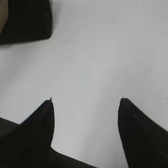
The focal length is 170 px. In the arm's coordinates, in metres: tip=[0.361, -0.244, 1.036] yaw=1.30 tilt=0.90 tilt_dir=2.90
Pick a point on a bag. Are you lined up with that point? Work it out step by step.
Bag: pixel (18, 20)
Where the gripper would land if lowered straight down: (89, 148)
Error right in the picture ~ -0.168 m
Error up in the picture ~ 0.285 m
Picture right, in the arm's axes = (cos(yaw), sin(yaw)) = (cos(1.30), sin(1.30)) = (0.267, 0.964)
Picture up, in the arm's axes = (-sin(yaw), cos(yaw)) = (-0.964, 0.267)
Move = error right * picture right + error up * picture up = -0.168 * (0.267, 0.964) + 0.285 * (-0.964, 0.267) = (-0.320, -0.086) m
Goal = tip + move = (0.361, -0.244) + (-0.320, -0.086) = (0.041, -0.330) m
Distance to move = sqrt((-0.320)**2 + (-0.086)**2) = 0.331 m
Lined up (within 0.02 m)? 0.331 >= 0.02, so no
